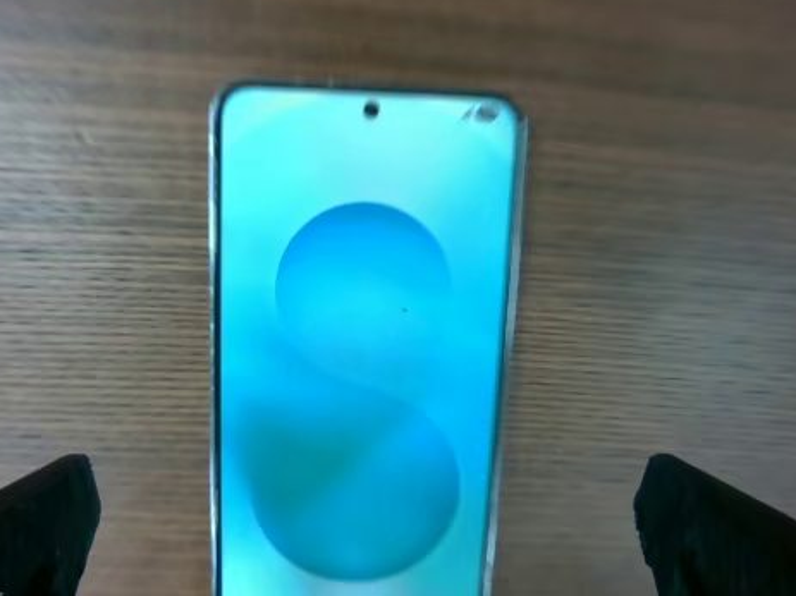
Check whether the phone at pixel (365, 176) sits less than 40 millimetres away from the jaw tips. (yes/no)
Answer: No.
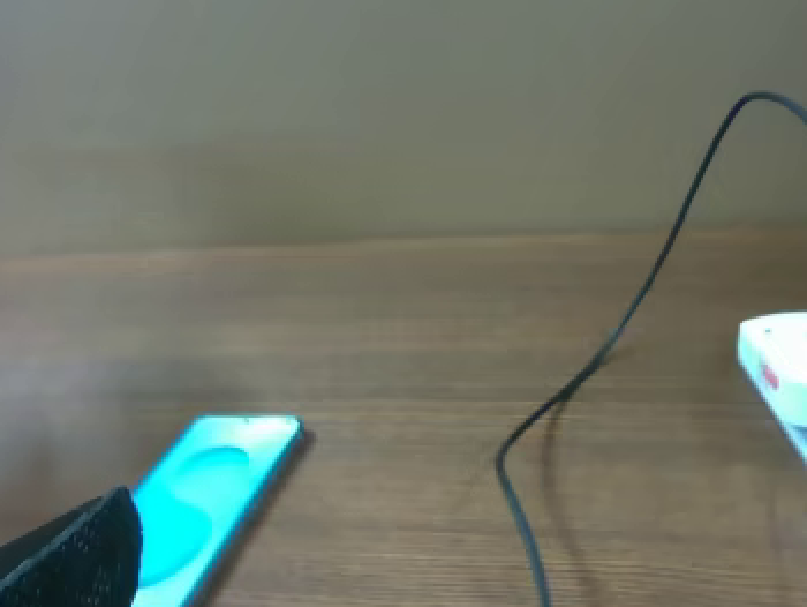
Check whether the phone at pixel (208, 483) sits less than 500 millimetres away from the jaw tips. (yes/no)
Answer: Yes.
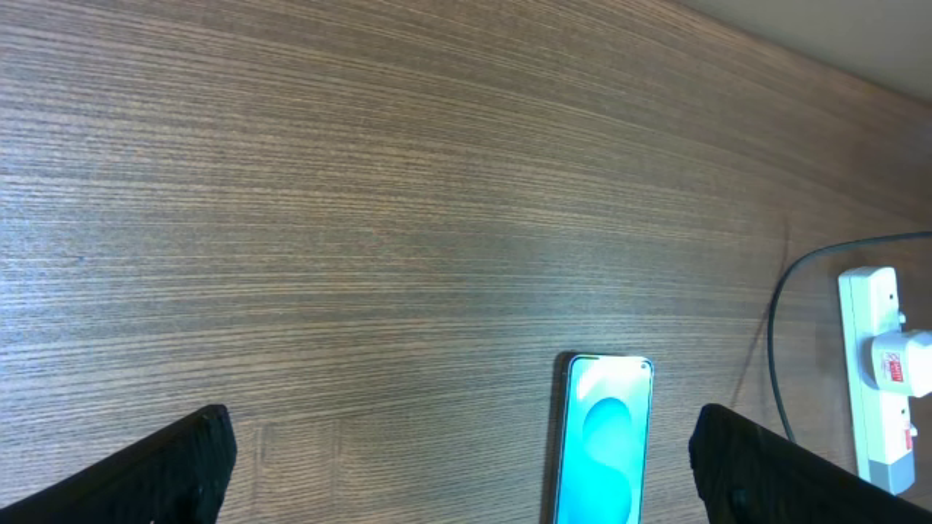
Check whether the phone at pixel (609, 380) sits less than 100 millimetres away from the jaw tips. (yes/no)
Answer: No.
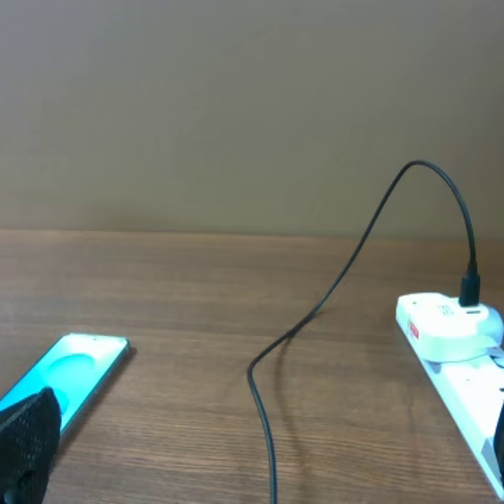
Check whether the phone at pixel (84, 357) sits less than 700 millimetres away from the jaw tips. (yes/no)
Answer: Yes.
